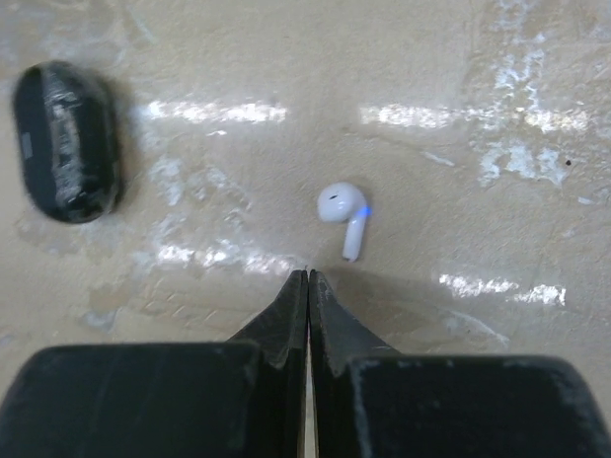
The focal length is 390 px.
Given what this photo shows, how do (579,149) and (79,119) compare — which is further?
(79,119)

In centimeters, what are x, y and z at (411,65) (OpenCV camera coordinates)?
(3.9, -6.1, 14.3)

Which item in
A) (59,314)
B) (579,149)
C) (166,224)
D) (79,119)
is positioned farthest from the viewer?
(59,314)

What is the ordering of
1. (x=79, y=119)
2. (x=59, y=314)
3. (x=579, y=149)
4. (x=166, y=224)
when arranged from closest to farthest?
(x=579, y=149)
(x=79, y=119)
(x=166, y=224)
(x=59, y=314)

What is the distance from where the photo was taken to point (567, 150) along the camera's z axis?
0.444 feet

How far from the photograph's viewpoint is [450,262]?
0.495 feet

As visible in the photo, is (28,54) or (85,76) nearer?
(85,76)

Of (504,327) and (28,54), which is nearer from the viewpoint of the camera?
(504,327)

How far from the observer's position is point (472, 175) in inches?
5.67

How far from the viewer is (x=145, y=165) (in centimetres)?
17.5

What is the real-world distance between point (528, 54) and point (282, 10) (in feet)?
0.30

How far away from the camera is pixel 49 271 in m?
0.20

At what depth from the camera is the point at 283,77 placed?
0.506ft

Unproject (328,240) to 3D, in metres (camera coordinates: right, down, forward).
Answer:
(0.009, 0.005, 0.161)

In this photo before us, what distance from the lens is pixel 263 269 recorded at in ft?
0.56

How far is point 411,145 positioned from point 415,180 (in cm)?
1.3

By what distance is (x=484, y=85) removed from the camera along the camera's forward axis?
0.454ft

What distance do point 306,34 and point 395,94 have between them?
0.04 m

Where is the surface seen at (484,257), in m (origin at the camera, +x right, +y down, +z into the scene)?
(0.069, 0.011, 0.147)

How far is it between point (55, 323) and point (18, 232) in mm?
50

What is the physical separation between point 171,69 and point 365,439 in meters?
0.17

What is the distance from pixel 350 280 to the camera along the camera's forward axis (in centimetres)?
16.1
